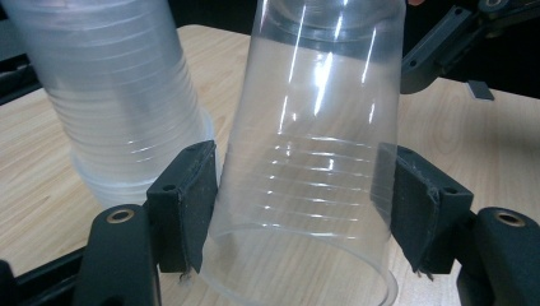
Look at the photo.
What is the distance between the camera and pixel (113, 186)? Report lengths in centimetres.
12.3

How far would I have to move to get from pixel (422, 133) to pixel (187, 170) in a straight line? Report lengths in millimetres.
282

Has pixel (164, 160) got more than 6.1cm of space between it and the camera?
Yep.

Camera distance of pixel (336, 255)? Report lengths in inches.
7.5

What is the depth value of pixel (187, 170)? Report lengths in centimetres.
8.2

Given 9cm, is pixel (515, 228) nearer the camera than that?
Yep.

